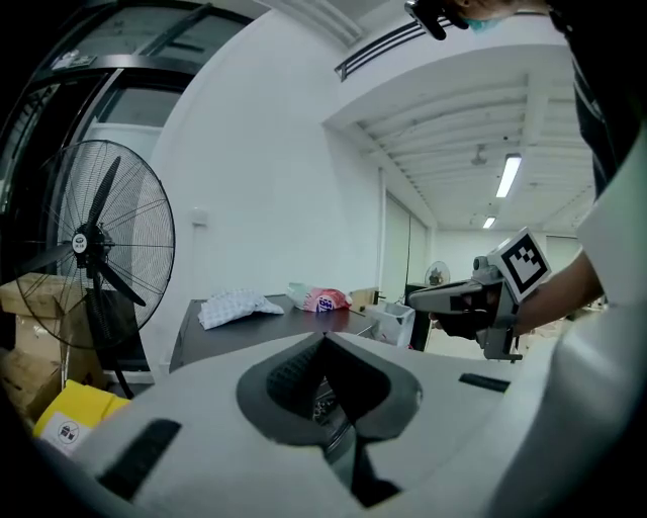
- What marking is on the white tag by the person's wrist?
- It has a black-and-white square pattern like a fiducial marker.
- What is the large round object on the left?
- A black fan
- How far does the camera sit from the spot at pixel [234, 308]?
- Around 16.0 inches.
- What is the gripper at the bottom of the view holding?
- Nothing visible
